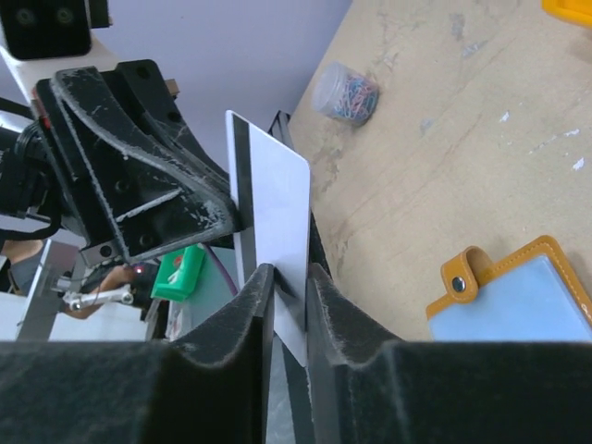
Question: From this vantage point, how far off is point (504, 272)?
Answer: Looks like 22.6 cm.

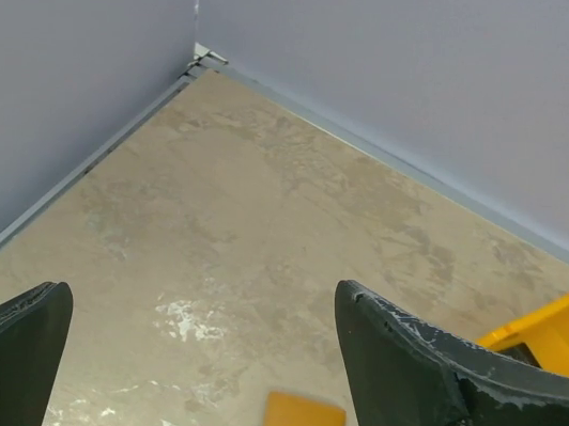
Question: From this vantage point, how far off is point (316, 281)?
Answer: Looks like 54.6 cm.

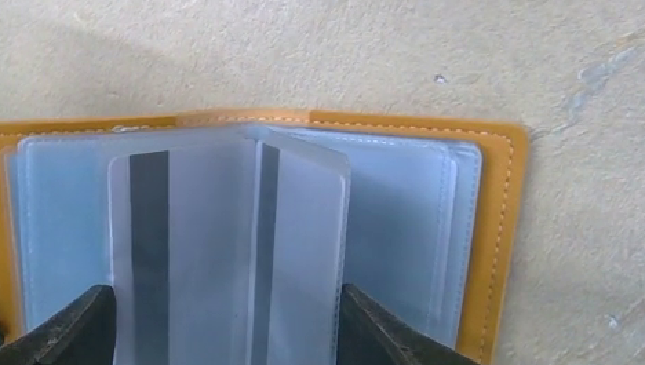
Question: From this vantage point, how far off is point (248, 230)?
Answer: Looks like 17.1 cm.

